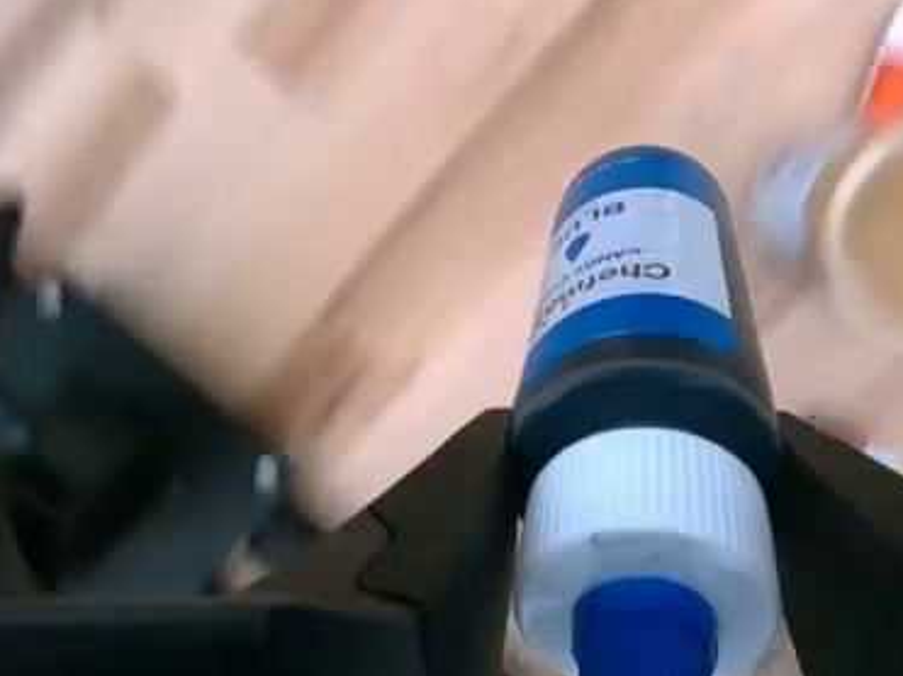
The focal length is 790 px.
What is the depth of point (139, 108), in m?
0.305
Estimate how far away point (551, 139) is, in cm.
30.6
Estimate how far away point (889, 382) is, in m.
0.326
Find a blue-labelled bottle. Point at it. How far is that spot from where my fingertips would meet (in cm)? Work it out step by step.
Where the fingertips would meet: pixel (641, 453), depth ~ 11.0 cm
Blue-labelled bottle: pixel (646, 446), depth ~ 8.3 cm
Forward = object depth - fingertip depth = 8.3 - 11.0 = -2.7 cm
Right of the fingertips ~ -0.2 cm
Down from the fingertips ~ -0.5 cm
Straight-line distance = sqrt(forward**2 + right**2 + down**2) = sqrt((-2.7)**2 + (-0.2)**2 + (-0.5)**2) = 2.8 cm
